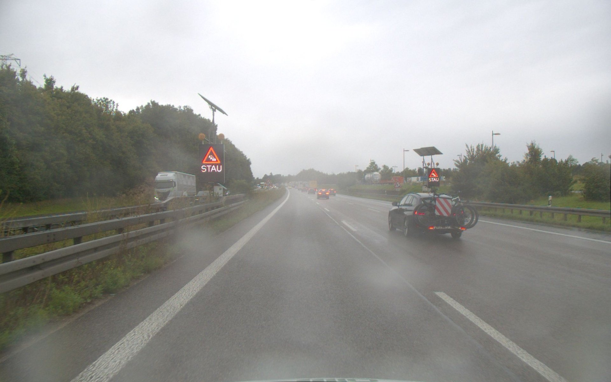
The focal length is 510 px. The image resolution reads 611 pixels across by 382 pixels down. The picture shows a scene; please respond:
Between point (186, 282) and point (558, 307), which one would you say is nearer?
point (558, 307)

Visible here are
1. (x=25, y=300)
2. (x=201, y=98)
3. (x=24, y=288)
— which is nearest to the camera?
(x=24, y=288)

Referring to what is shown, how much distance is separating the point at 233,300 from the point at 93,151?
2761 inches

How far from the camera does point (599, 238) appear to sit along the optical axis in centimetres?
1744

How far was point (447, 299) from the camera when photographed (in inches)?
293

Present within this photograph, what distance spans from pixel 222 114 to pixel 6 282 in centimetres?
2515

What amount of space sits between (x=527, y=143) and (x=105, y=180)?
54603 mm

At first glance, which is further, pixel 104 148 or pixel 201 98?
pixel 104 148

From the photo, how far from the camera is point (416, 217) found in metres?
15.2

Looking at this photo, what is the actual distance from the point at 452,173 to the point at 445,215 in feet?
135

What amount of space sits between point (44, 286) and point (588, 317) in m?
7.11

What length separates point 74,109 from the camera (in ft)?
236

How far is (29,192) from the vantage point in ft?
165

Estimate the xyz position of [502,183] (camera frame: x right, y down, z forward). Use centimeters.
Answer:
(1549, -35, 4137)

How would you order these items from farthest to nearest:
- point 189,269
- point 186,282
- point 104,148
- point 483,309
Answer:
point 104,148
point 189,269
point 186,282
point 483,309

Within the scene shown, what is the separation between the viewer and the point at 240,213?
2481 cm

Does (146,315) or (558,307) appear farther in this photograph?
(558,307)

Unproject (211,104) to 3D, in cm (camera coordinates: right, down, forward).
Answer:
(-540, -436, 2812)

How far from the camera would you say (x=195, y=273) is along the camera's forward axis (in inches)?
379

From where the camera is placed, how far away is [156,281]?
880 centimetres

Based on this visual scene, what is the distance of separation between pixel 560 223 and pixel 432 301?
20769mm

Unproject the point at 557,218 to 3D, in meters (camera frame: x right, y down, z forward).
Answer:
(13.07, 1.53, 27.16)

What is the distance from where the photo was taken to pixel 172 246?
12732 millimetres
